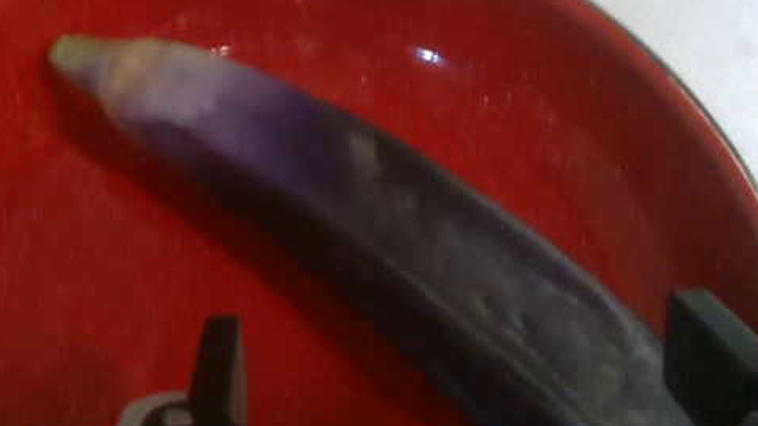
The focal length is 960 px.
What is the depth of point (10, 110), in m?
0.246
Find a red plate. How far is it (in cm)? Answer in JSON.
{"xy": [3, 279], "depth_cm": 23.5}
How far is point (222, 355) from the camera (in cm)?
15.1
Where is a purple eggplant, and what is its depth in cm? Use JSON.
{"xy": [500, 319], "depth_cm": 22.2}
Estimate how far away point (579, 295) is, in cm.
23.0
